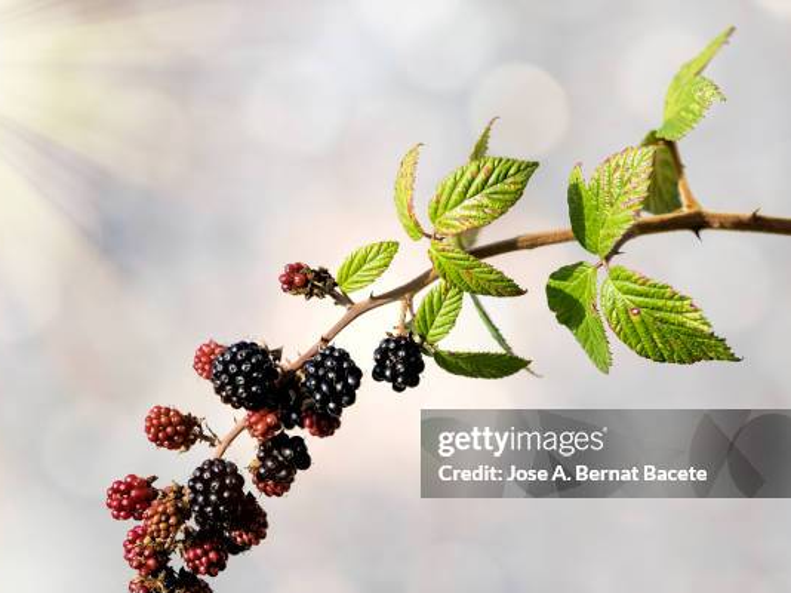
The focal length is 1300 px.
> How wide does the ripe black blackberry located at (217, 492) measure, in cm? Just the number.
1.4
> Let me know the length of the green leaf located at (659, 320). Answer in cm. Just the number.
3.6
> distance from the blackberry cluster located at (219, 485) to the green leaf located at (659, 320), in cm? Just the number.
11.3
